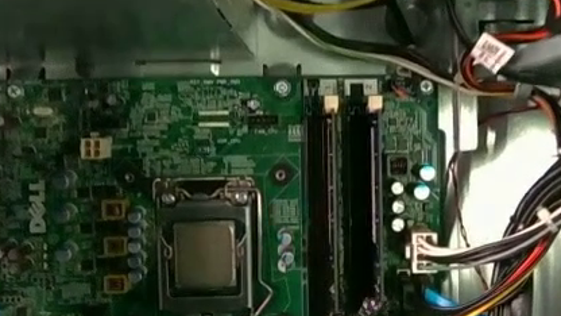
<question>How wide is the cpu socket where the fingers would close on it, in cm? Digits only.</question>
<answer>5</answer>
